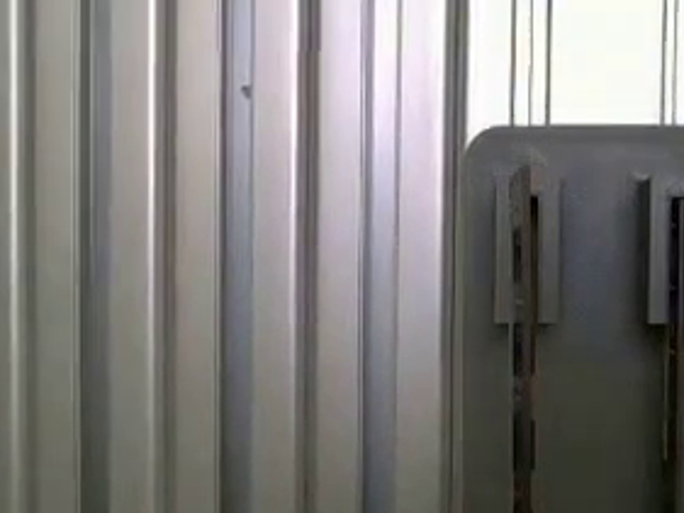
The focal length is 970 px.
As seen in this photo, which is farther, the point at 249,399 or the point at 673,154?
the point at 249,399

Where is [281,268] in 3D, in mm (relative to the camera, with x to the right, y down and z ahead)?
(-16, 3, 262)

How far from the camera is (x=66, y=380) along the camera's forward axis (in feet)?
0.898

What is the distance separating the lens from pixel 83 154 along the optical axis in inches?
10.75

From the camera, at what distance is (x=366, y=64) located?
25.9cm

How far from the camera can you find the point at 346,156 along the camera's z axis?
0.851 ft

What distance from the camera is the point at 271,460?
0.263 metres

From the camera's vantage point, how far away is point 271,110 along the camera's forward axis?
0.863 feet

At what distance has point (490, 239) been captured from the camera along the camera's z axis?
0.811ft

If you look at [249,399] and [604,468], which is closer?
[604,468]

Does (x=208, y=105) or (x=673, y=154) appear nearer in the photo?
(x=673, y=154)

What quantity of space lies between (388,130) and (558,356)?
7.5cm

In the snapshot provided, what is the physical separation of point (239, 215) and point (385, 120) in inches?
1.85

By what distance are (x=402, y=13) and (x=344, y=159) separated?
0.041 meters

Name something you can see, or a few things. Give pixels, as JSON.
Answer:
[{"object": "ram", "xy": [524, 407]}]

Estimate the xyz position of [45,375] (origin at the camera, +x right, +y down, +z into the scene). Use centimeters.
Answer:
(-8.1, 3.3, 27.5)

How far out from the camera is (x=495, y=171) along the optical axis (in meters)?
0.246

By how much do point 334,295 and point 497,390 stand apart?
0.165 ft
